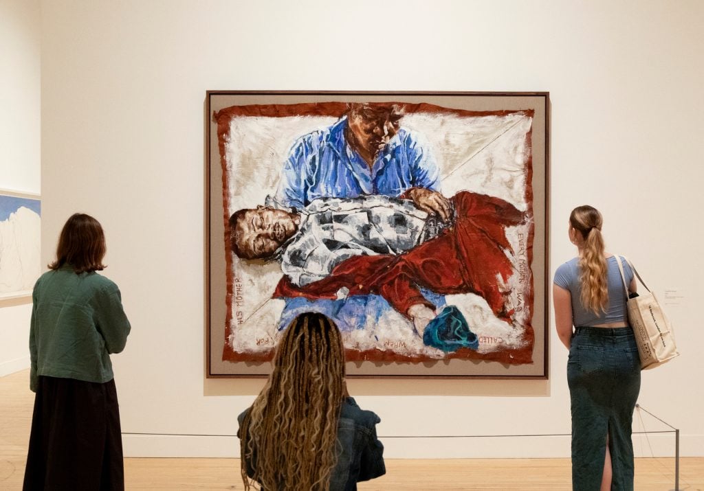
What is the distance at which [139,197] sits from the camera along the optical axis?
4340 millimetres

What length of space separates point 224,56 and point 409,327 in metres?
2.36

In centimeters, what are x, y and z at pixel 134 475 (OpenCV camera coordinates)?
(-145, 154, 398)

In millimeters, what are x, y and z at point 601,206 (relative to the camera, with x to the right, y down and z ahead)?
(1812, -285, 4340)

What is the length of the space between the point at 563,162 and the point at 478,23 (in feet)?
3.88

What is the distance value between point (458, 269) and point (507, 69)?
4.92 feet

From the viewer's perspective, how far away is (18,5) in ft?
26.0

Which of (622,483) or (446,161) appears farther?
(446,161)

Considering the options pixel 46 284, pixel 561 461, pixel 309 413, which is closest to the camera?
pixel 309 413

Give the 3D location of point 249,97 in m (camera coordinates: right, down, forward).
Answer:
(-0.73, -1.06, 4.27)

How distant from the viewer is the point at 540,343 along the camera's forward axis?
4289 millimetres

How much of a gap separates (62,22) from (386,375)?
347 centimetres

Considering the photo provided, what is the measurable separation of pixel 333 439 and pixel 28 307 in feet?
26.3

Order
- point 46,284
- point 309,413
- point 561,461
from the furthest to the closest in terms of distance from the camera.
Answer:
point 561,461, point 46,284, point 309,413

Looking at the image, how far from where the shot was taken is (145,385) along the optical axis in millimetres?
4344

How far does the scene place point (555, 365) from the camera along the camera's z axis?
434 centimetres

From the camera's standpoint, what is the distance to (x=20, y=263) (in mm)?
8102

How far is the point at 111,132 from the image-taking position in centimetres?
433

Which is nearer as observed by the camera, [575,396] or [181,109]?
[575,396]

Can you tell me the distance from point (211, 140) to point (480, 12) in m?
2.15

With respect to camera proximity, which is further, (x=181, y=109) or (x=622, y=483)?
(x=181, y=109)

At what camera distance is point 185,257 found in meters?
4.34

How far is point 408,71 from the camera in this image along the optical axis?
14.1 feet
